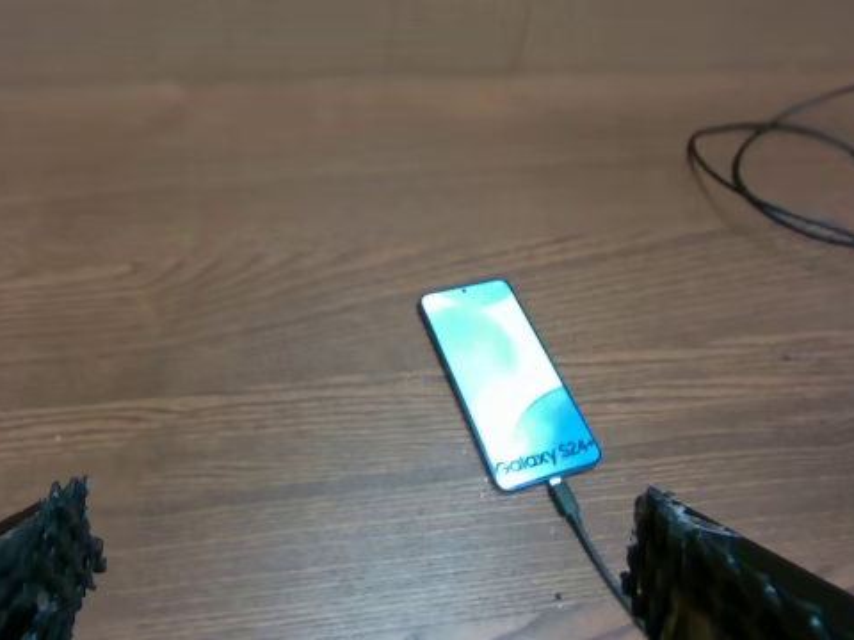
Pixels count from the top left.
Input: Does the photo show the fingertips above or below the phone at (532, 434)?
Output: Below
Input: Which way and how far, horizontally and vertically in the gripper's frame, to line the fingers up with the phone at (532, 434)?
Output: Right: 11.0 cm; down: 16.1 cm
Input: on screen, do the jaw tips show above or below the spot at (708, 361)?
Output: Below
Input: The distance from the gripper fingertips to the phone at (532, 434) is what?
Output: Around 30.7 cm
